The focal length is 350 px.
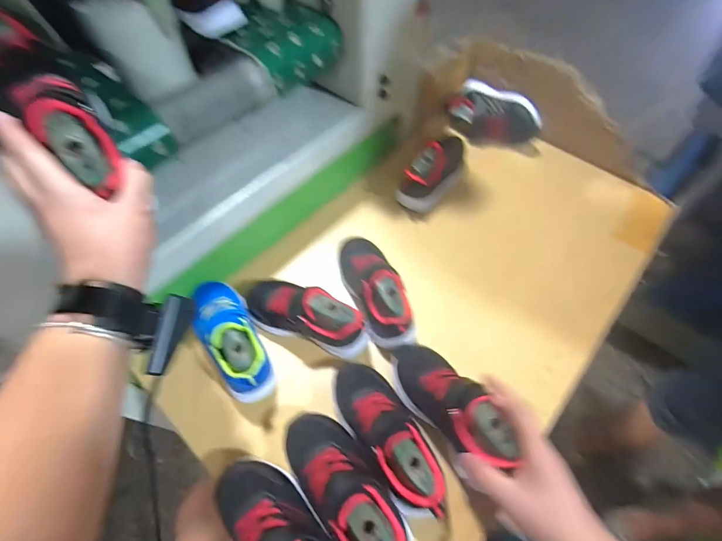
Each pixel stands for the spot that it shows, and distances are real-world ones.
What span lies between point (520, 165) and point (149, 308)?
26.25 inches

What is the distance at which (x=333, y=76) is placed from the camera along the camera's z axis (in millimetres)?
554

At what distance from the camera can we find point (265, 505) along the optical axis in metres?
0.356

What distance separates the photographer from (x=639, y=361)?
1.172m

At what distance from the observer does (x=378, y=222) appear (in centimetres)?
61.4

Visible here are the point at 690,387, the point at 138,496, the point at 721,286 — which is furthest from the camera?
the point at 138,496

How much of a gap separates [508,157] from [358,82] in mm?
328

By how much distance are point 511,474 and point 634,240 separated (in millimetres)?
449

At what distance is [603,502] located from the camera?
1.085m

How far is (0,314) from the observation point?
1.079 feet

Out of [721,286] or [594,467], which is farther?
[594,467]

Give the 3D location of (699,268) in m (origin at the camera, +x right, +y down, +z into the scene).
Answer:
(0.888, -0.005, 0.921)

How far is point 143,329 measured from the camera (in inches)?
11.45

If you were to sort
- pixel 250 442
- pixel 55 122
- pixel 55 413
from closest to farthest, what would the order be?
pixel 55 413
pixel 55 122
pixel 250 442

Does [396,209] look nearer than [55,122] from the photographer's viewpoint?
No

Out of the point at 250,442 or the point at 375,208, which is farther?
the point at 375,208

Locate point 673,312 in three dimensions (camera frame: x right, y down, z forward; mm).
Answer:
(894, 120, 1006)

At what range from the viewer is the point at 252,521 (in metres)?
0.343

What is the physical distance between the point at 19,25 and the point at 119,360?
38.0 centimetres

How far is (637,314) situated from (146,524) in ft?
5.340

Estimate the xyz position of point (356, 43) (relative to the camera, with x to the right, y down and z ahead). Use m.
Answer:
(-0.007, -0.320, 0.495)

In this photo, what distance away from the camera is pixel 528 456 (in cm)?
33.2

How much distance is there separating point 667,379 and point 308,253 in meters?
0.761
